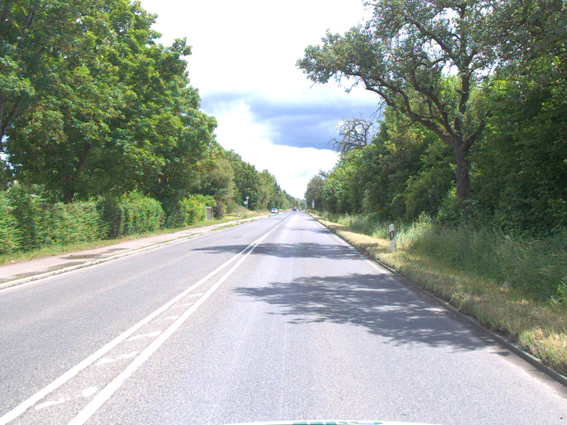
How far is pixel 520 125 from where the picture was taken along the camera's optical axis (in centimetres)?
1370

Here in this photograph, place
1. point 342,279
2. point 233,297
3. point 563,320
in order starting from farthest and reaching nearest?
1. point 342,279
2. point 233,297
3. point 563,320

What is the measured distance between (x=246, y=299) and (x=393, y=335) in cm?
350

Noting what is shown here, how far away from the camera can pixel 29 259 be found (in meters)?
19.0

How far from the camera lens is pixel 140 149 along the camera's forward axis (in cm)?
2960

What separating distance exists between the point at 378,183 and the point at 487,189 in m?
19.9

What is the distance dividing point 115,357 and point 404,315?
4.33 meters

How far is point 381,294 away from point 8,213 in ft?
48.5

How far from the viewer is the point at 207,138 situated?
43.6 metres

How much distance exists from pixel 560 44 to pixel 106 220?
26168 mm

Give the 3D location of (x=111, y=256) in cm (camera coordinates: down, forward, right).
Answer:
(149, 2070, -614)

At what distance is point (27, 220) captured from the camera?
71.6 feet

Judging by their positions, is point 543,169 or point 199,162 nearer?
point 543,169

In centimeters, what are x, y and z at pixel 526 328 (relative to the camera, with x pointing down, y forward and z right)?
(127, 644, 278)

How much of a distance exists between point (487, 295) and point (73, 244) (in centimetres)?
2114

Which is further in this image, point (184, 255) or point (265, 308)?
point (184, 255)

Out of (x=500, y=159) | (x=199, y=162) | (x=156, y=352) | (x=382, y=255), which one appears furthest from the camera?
(x=199, y=162)

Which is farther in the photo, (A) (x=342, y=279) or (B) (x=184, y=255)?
(B) (x=184, y=255)

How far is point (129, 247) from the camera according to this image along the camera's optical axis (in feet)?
81.7

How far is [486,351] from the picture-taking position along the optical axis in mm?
6130

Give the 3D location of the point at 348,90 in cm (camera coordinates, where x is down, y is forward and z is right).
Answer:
(-493, 2413, 275)

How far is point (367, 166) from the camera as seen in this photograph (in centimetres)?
3849

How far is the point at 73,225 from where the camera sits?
2586cm
